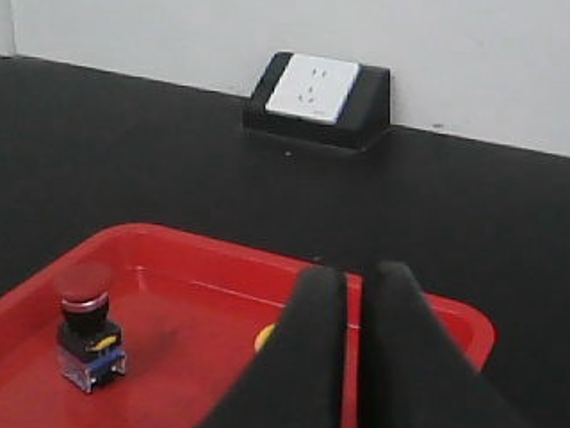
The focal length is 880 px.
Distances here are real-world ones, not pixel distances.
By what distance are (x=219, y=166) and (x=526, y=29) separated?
352mm

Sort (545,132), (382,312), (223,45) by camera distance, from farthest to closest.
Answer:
(223,45)
(545,132)
(382,312)

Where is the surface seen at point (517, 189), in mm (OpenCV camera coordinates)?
(230, -23, 865)

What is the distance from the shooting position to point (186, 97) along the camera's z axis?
1.105m

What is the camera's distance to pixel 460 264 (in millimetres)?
745

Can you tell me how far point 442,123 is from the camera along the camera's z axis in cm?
99.3

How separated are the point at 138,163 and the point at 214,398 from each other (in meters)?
0.394

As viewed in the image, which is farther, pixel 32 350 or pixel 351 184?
pixel 351 184

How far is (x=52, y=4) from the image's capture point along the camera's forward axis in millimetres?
1193

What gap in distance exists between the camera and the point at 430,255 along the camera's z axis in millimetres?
761

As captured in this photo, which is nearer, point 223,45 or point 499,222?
point 499,222

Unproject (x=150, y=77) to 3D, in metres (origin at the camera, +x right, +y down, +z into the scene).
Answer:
(-0.178, -0.180, 1.168)

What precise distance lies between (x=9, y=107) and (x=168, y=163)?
0.261 meters

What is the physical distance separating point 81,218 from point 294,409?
768 millimetres

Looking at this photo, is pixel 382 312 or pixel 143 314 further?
pixel 143 314

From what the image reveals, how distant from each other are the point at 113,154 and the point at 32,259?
0.708 ft

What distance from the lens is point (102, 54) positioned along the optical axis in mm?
1190

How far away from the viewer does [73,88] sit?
1140 mm

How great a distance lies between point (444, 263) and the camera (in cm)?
74.9

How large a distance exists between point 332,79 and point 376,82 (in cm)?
5.2

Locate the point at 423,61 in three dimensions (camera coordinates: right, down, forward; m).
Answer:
(0.154, -0.170, 0.971)

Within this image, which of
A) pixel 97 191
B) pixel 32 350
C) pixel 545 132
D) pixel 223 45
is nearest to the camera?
pixel 32 350

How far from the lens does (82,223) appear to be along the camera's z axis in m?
0.822
